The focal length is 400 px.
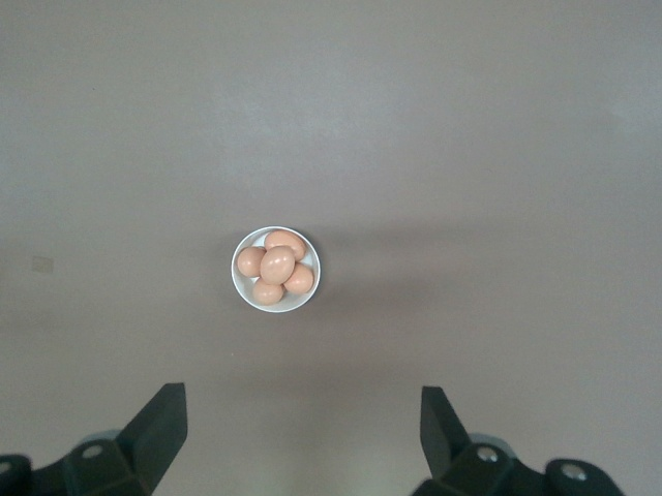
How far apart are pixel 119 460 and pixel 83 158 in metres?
0.557

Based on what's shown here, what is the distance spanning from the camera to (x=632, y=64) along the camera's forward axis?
540 millimetres

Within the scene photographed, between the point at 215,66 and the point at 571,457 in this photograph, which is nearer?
the point at 215,66

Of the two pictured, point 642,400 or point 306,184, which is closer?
point 306,184

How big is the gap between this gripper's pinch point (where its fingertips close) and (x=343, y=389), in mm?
490

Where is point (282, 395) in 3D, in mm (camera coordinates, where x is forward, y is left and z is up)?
(626, 79, -228)

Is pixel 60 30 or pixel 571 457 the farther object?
pixel 571 457

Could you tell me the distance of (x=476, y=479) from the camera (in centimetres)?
9.5

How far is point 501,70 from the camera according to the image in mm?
538

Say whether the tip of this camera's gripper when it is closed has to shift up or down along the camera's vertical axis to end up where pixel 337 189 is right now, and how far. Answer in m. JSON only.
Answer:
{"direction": "up", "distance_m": 0.144}

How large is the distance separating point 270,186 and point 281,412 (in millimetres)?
355

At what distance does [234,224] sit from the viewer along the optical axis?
1.874 ft

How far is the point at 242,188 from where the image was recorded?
0.562 metres

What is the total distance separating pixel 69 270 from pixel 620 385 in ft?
2.844

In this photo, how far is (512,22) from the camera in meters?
0.526

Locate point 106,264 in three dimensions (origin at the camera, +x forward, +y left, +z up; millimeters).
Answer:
(577, 330, -21)

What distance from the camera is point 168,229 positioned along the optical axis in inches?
22.45

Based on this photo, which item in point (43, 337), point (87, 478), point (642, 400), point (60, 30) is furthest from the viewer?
point (642, 400)

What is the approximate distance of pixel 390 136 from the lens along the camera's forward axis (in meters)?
0.552

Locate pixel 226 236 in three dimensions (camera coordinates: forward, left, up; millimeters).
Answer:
(574, 154, 20)

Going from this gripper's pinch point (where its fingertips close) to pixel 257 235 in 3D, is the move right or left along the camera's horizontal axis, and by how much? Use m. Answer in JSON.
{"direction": "left", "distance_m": 0.094}

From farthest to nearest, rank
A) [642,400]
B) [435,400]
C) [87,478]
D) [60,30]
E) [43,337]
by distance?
[642,400] > [43,337] > [60,30] > [435,400] > [87,478]

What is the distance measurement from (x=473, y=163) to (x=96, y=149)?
52.2 cm

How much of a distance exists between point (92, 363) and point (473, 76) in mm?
695

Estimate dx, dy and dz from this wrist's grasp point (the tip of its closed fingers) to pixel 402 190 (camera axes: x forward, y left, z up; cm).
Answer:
(40.3, -10.9, 14.3)

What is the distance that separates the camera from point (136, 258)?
1.893ft

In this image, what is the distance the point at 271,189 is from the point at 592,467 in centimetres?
50.8
